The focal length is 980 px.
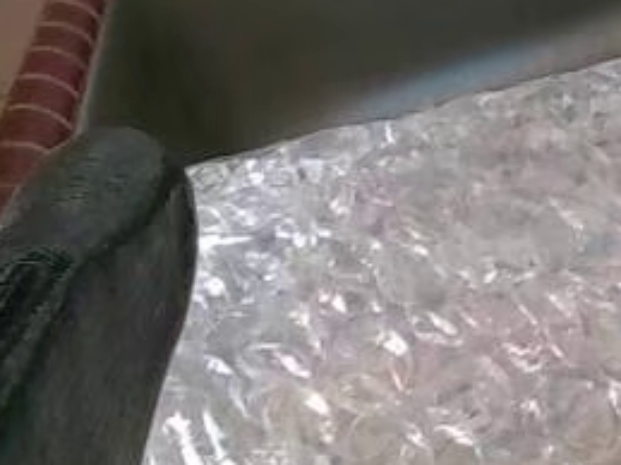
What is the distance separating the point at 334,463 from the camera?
0.107 meters

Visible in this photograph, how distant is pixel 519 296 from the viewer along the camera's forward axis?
0.374 ft

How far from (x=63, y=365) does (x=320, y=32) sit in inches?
15.84

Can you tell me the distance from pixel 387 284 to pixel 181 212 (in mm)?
33

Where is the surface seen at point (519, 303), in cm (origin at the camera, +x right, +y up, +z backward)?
(2.5, -0.8, -11.3)

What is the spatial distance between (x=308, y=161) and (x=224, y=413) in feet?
0.133

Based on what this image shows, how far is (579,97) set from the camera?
0.426 feet

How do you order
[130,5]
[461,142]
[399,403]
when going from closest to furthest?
[399,403] → [461,142] → [130,5]

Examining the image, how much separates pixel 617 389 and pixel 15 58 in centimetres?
25.8

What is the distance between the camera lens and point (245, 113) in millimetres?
449

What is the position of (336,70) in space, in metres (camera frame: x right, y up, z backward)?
(0.013, 0.080, -0.471)

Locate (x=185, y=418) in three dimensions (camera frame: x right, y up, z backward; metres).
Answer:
(-0.014, -0.021, -0.115)

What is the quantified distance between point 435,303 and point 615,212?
1.00 inches

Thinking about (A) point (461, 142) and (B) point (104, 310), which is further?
(A) point (461, 142)

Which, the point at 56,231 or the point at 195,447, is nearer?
the point at 56,231

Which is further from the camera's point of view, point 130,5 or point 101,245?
point 130,5

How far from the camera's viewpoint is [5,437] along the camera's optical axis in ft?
0.218

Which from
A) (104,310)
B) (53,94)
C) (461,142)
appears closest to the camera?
(104,310)

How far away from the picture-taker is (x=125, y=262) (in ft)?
0.273

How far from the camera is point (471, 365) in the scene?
0.110 m

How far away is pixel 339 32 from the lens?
1.520 ft

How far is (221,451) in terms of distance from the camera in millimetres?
111

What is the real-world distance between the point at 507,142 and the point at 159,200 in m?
0.056
